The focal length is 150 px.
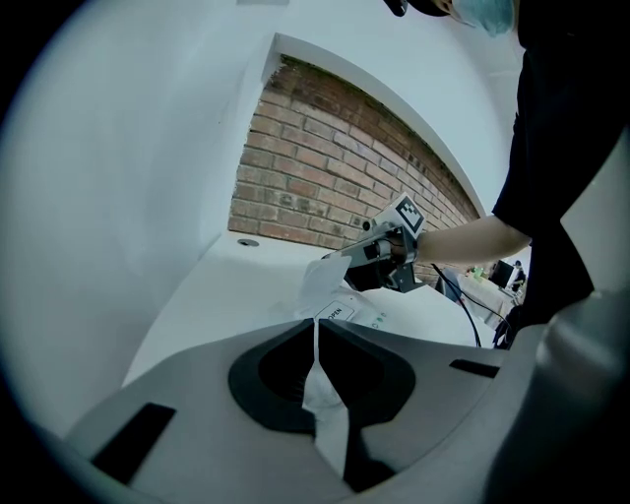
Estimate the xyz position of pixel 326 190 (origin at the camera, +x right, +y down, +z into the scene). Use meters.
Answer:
(0.040, -0.247, 0.565)

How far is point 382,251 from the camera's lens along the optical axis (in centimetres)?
21.2

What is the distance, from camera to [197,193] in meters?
0.250

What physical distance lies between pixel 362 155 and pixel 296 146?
0.941 ft

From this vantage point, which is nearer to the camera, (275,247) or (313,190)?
(275,247)

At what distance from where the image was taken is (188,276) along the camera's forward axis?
21.4 centimetres

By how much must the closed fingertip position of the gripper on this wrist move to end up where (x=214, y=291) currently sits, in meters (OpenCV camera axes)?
(-0.172, 0.010, 0.098)

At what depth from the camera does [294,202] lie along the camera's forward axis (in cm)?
54.1

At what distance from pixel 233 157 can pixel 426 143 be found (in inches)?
36.62

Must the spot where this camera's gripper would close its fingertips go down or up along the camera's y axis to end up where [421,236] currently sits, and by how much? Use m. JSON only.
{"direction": "up", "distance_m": 0.081}

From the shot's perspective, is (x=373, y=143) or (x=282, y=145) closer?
(x=282, y=145)

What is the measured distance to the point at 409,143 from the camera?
60.0cm

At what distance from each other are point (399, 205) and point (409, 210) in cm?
2.2

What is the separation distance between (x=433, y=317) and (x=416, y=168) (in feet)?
2.552

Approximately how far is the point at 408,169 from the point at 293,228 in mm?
675

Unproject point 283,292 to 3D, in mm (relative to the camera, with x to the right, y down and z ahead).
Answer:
(-62, 75, 267)

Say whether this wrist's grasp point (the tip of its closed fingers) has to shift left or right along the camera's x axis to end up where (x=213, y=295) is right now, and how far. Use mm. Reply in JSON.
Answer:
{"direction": "left", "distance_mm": 168}

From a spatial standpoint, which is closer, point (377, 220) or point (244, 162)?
point (377, 220)

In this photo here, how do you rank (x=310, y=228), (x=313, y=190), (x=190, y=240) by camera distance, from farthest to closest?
(x=310, y=228) → (x=313, y=190) → (x=190, y=240)

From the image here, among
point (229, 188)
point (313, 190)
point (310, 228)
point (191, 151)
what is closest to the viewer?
point (191, 151)

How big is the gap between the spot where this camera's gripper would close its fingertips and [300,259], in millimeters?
344

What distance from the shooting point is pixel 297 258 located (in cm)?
45.0

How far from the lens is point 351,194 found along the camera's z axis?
1.996 ft

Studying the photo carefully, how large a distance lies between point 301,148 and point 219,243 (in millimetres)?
430

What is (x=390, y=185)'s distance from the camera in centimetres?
65.6

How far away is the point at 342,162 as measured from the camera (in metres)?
0.544

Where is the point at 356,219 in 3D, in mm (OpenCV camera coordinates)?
(186, -154, 660)
